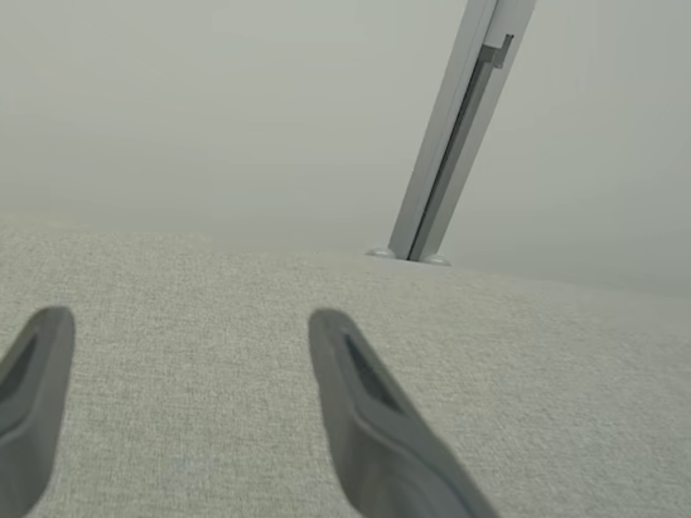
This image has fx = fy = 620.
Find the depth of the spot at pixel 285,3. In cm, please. 64 centimetres
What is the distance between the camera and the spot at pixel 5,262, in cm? 34 centimetres
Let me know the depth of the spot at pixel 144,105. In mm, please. 662 millimetres
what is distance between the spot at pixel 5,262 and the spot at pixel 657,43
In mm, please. 696 millimetres
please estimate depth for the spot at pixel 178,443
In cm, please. 24 centimetres
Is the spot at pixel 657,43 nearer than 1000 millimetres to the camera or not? yes
